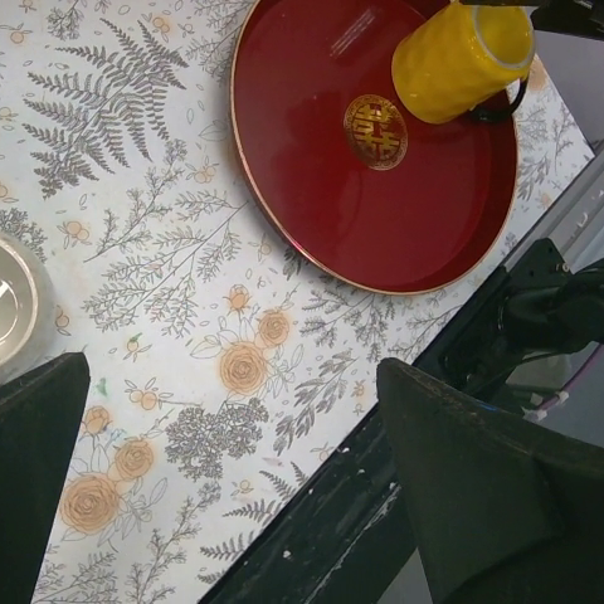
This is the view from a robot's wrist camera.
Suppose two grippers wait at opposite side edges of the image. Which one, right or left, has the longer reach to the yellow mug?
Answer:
left
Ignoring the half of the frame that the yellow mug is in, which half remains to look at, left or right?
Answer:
left
